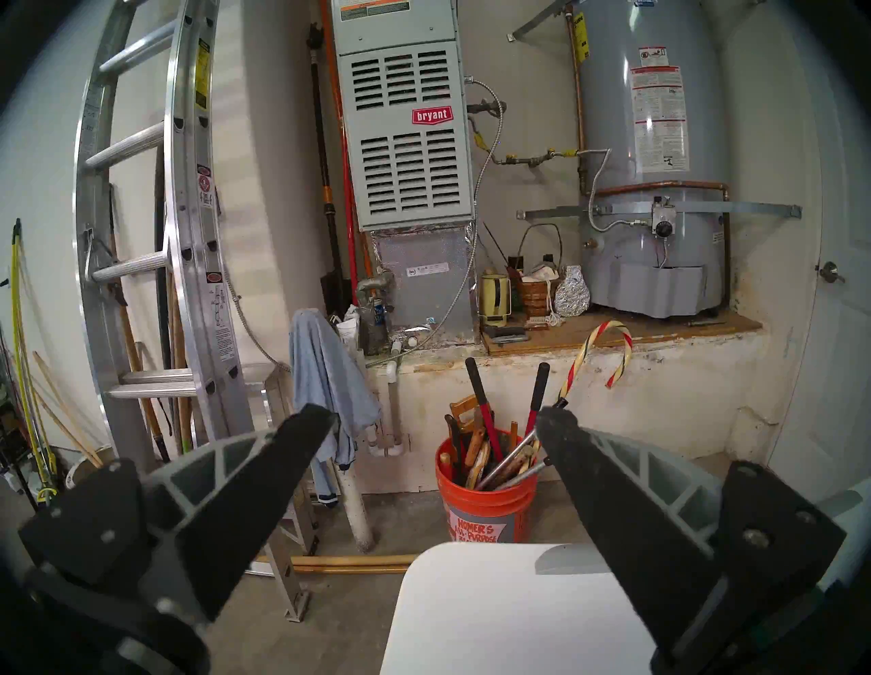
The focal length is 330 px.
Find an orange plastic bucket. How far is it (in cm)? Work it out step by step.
Location: (479, 516)
Edges: (438, 487), (530, 504)
Size in pixels = √((530 - 438)² + (504 - 487)²) = 94 px
Physical size ≈ 26.9 cm
Distance = focal length × physical size / size in pixels = 330 × 26.9 / 94 = 94.4 cm
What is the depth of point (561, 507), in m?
1.179
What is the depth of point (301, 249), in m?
1.190
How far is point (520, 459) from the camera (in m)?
0.946
